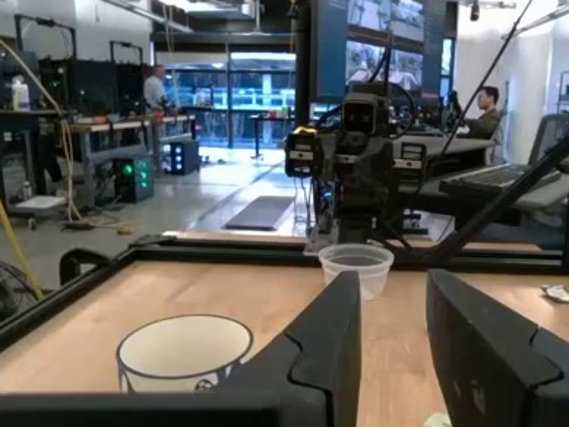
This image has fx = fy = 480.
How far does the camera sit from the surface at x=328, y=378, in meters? The surface at x=328, y=378 has a depth from the camera of 0.061 meters.
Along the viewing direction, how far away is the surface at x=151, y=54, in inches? The estimated depth of the surface at x=151, y=54 from the camera is 214.0 inches.
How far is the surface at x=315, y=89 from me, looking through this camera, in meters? The distance from the camera to the surface at x=315, y=89 is 1.199 meters.
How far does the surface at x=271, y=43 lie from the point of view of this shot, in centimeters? The depth of the surface at x=271, y=43 is 510.7 centimeters.
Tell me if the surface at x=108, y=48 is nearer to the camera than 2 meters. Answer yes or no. no
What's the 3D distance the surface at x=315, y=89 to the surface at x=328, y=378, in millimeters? The surface at x=315, y=89 and the surface at x=328, y=378 are 1188 millimeters apart.
